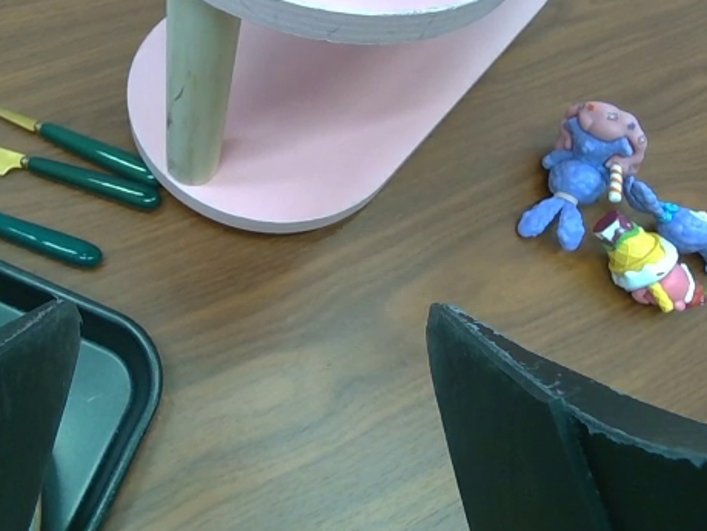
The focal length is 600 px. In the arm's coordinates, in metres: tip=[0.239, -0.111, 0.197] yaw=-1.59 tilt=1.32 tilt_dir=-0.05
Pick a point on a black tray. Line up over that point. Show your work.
Black tray: pixel (114, 357)
Going straight down, the gripper lands at: (217, 424)
Error right in the image ≈ -0.057 m
Error up in the image ≈ 0.032 m
Image right, in the arm's axes = (cos(yaw), sin(yaw)) = (cos(-1.59), sin(-1.59)) = (-0.019, -1.000)
Image up, in the arm's axes = (-sin(yaw), cos(yaw)) = (1.000, -0.019)
Move = error right · image right + error up · image up = -0.057 · (-0.019, -1.000) + 0.032 · (1.000, -0.019) = (0.033, 0.056) m
New position = tip + move = (0.239, -0.111) + (0.033, 0.056) = (0.272, -0.055) m
Distance to move = √(0.033² + 0.056²) = 0.065 m
Lined up already (within 0.02 m)? 0.065 ≥ 0.02, so no
